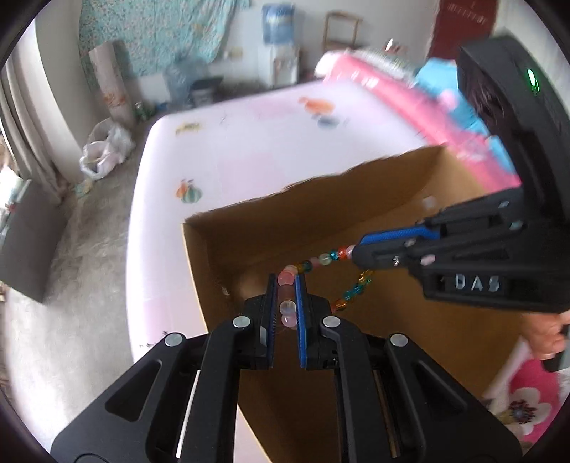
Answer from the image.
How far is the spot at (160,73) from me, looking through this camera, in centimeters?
116.5 centimeters
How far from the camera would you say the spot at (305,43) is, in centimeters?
141.8 centimeters
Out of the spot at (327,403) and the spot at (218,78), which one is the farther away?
the spot at (218,78)
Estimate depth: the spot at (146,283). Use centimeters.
22.2 centimeters
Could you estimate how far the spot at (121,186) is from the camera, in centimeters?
94.5 centimeters
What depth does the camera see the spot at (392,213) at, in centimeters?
27.4 centimeters
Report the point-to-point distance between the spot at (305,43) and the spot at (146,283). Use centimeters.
208.8 centimeters
